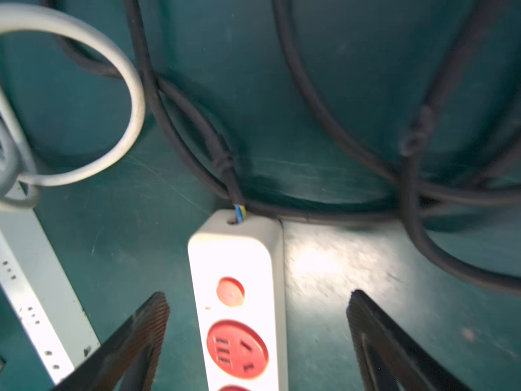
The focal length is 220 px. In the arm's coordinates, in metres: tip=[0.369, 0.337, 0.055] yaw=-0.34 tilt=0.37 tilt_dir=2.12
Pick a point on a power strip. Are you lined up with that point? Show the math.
Power strip: pixel (236, 254)
Spot straight below the gripper: (261, 290)
Gap right in the image ≈ -0.012 m
Gap up in the image ≈ 0.017 m
Image right, in the arm's axes = (cos(yaw), sin(yaw)) = (cos(-0.34), sin(-0.34)) = (0.943, -0.333)
Image up, in the arm's axes = (-sin(yaw), cos(yaw)) = (0.333, 0.943)
Move = gap right × image right + gap up × image up = -0.012 × (0.943, -0.333) + 0.017 × (0.333, 0.943) = (-0.006, 0.020) m
Target = tip + move = (0.369, 0.337) + (-0.006, 0.020) = (0.363, 0.357) m
Distance to move = √((-0.006)² + 0.020²) = 0.021 m
Lined up (within 0.02 m)? 0.021 ≥ 0.02, so no
